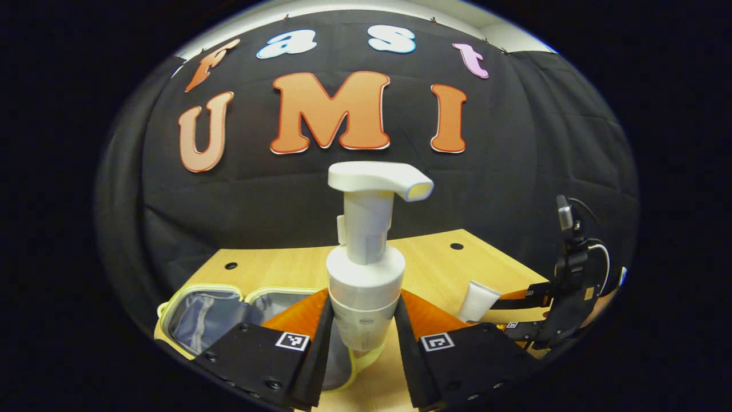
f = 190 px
At what distance from the camera does the white pump bottle @ <366, 269> appear?
Answer:
about 9.5 centimeters
How much farther into the scene does the surface at <462, 246> lie than the surface at <418, 121>?
Answer:
about 12.8 centimeters
Is it the case that the surface at <497, 243> is closer to the camera than the surface at <297, 88>?
Answer:
no
